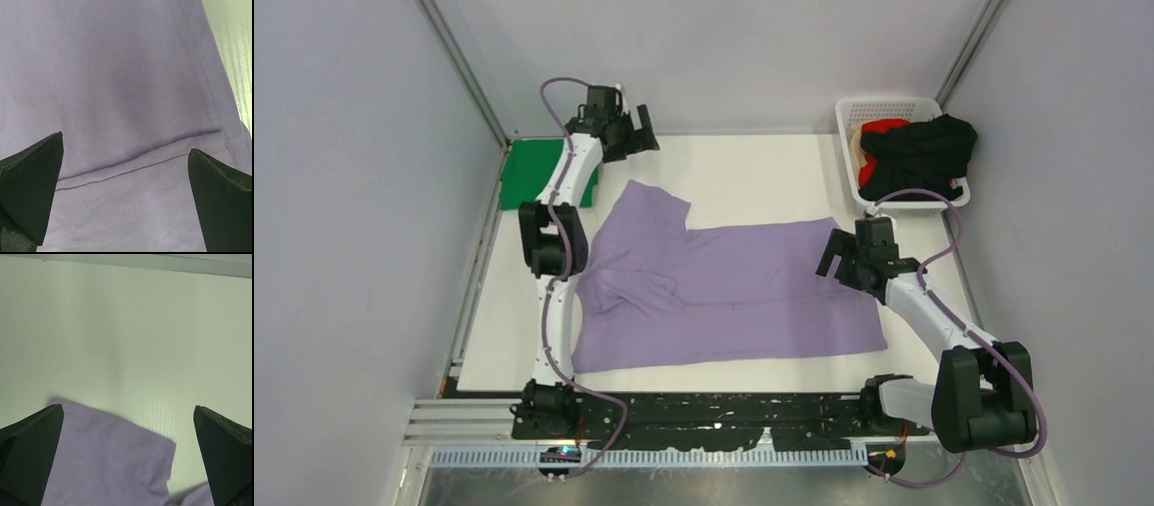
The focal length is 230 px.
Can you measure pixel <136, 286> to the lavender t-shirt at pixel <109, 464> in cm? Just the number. 23.2
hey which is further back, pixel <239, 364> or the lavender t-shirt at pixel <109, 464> pixel <239, 364>
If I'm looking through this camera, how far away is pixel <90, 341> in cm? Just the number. 27.7
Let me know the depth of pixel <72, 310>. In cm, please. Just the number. 26.9
